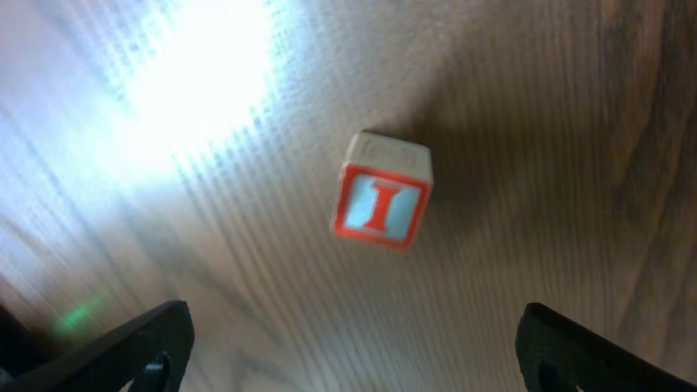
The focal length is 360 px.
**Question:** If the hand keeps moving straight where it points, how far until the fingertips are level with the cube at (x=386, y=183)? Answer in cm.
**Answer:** 3.8 cm.

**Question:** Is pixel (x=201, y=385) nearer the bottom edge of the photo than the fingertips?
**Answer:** Yes.

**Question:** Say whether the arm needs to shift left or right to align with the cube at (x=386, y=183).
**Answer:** Right, as far as I can tell.

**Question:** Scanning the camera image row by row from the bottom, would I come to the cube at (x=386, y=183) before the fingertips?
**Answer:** No.

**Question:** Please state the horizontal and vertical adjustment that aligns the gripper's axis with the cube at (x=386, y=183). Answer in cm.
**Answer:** Shift 1.2 cm right and 2.4 cm up.

